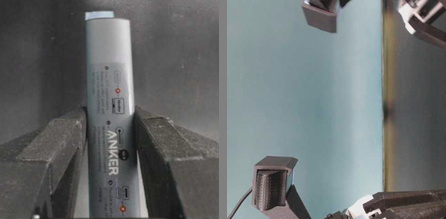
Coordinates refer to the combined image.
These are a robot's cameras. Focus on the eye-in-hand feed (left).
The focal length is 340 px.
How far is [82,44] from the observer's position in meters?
0.21

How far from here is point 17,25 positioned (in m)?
0.21

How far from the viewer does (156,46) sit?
21.6 centimetres

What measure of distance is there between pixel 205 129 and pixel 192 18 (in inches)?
2.83

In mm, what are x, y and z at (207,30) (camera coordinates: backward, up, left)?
(-218, 51, -63)

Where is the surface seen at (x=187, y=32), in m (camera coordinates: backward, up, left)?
(-0.218, 0.049, -0.050)

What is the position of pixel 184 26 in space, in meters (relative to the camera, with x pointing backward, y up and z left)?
(-0.218, 0.053, -0.048)

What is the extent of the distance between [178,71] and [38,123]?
3.71 inches

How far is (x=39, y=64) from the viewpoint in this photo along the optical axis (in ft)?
0.69

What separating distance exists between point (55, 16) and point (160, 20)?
66mm

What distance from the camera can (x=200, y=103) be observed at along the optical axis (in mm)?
218

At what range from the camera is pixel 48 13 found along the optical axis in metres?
0.21

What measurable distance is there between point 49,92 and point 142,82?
0.06 meters

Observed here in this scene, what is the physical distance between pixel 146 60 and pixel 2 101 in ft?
0.30

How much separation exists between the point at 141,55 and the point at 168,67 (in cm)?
1.9

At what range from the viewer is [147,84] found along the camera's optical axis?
21.6cm

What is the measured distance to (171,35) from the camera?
217 mm

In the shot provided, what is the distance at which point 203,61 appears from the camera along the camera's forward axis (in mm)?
218
